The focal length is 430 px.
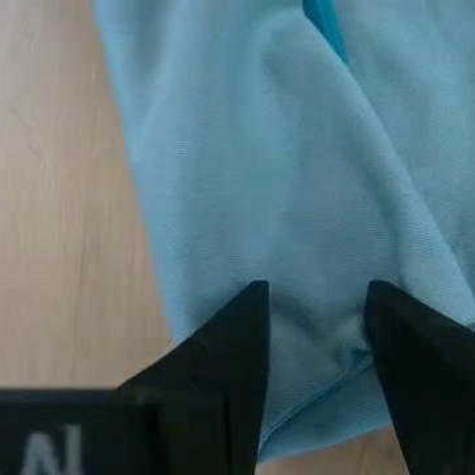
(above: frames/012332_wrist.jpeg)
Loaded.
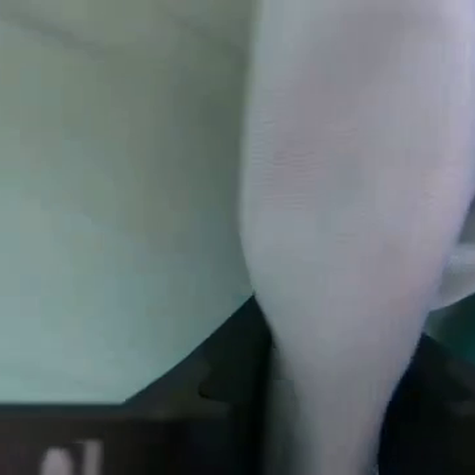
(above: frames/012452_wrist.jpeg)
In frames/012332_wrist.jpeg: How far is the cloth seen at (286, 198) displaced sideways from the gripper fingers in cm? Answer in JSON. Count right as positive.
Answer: {"right_cm": -0.7}
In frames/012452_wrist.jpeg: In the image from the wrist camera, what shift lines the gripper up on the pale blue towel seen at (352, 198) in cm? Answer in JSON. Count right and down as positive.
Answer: {"right_cm": 0.3, "down_cm": -3.6}
